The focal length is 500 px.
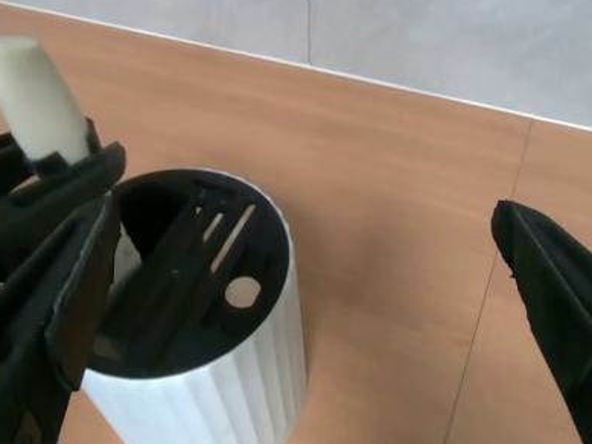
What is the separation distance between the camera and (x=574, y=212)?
1.893 ft

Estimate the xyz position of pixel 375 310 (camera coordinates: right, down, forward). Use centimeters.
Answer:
(7.6, 8.7, 49.4)

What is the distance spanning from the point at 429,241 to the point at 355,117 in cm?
23.3

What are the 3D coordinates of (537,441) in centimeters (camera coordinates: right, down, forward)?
(19.5, 17.8, 41.0)

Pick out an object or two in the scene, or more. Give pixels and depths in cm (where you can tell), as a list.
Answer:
- cream handle [32,96]
- white ribbed utensil holder [207,394]: 26.3 cm

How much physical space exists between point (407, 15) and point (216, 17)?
29.0 centimetres

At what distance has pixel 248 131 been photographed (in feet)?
2.263

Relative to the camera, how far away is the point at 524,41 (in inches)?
23.42

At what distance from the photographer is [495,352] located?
0.463 m

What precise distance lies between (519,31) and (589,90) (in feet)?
0.365

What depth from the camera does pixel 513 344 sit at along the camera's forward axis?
0.469 meters

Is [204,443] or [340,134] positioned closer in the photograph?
[204,443]

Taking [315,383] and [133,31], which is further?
[133,31]

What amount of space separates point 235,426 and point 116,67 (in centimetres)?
66.0

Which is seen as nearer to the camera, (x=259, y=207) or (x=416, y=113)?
(x=259, y=207)

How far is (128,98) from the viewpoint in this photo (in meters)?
0.739

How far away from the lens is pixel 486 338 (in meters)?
0.473

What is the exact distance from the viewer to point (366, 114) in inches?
27.66
